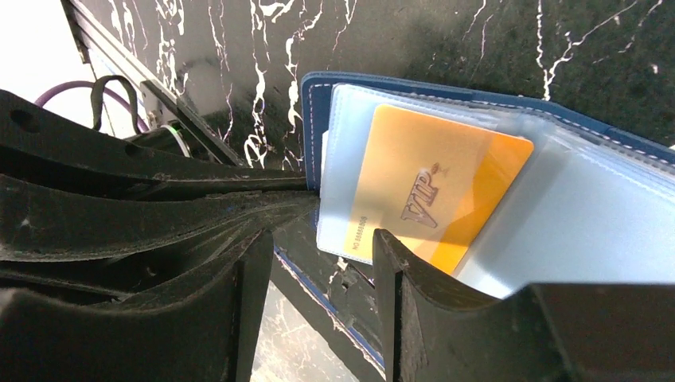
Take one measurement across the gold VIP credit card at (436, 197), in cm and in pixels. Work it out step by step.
Physical span ≈ 5.3 cm
Opposite edges: (359, 178), (492, 211)
Span in pixels = sqrt((492 - 359)^2 + (211 - 178)^2) = 137 px
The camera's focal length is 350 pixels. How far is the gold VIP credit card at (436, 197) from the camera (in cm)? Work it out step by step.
Depth = focal length * physical span / span in pixels = 350 * 5.3 / 137 = 13.5 cm
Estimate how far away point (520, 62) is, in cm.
11.4
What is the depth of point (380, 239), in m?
0.124
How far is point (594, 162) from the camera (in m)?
0.105
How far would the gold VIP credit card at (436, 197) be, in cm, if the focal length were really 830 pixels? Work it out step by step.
Depth = focal length * physical span / span in pixels = 830 * 5.3 / 137 = 32.1 cm
